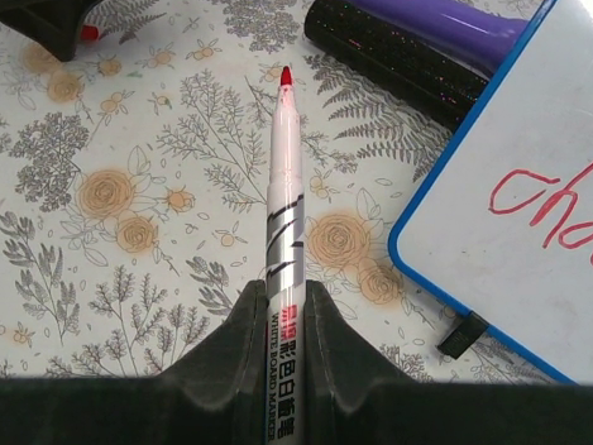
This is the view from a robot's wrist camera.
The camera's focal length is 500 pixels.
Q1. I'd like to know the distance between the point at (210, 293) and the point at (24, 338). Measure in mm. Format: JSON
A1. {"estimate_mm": 122}

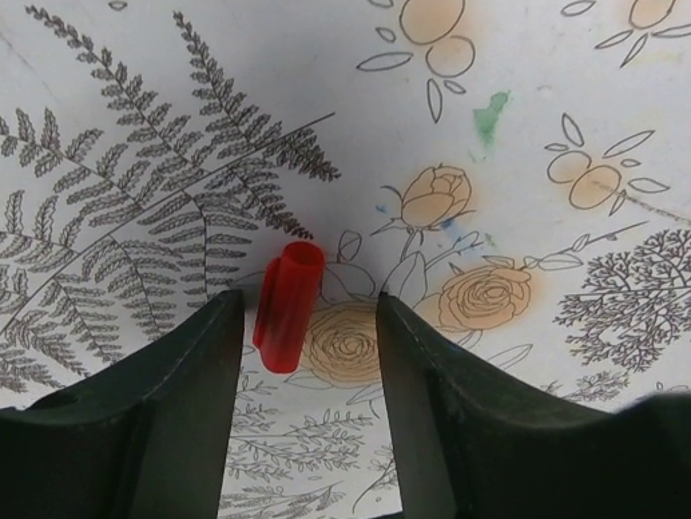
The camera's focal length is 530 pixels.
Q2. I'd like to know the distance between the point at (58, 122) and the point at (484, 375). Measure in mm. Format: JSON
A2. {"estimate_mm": 102}

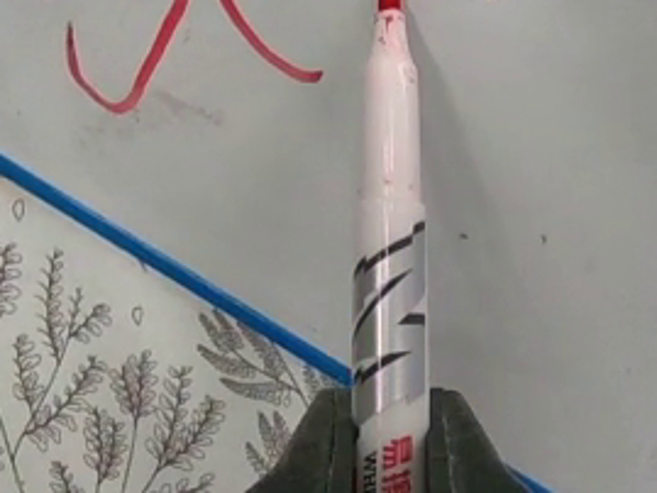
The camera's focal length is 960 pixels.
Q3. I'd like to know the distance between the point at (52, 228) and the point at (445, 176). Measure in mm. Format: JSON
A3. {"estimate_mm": 110}

